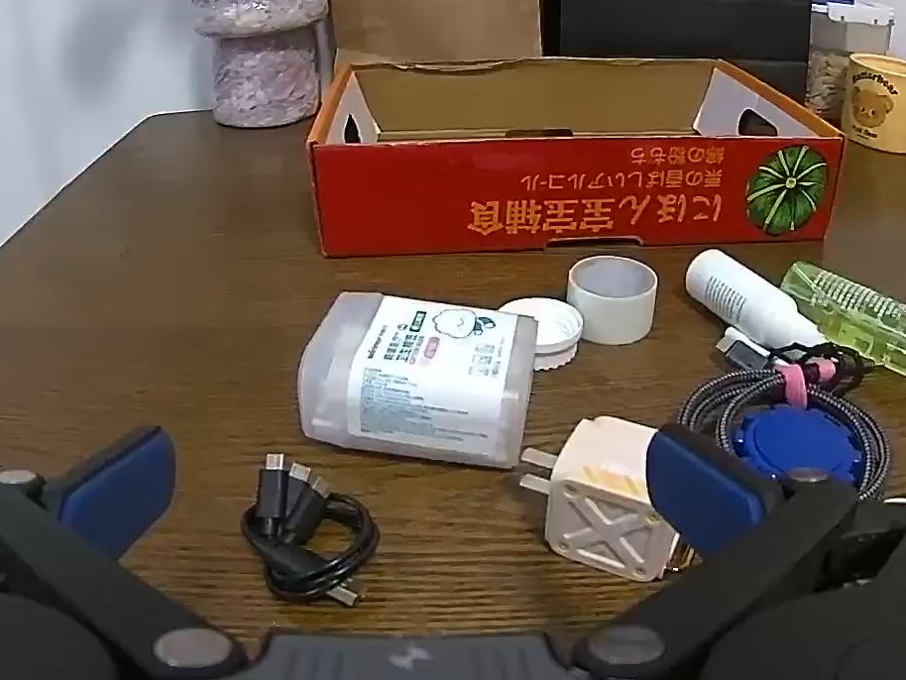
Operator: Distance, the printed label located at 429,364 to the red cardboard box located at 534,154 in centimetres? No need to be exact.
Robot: ~18 centimetres
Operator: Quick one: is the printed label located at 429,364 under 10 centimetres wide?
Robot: yes
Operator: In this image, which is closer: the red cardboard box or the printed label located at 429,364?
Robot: the printed label
